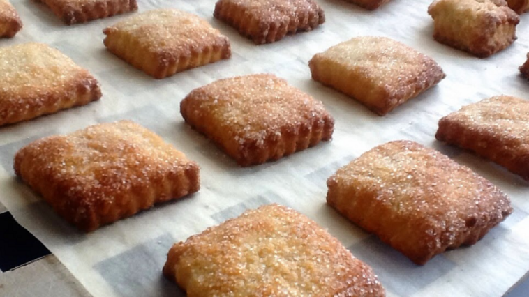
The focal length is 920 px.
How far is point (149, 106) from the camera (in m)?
0.387
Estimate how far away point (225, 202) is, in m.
0.340
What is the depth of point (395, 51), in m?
0.423
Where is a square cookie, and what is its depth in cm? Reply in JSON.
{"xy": [105, 172], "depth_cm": 32.1}
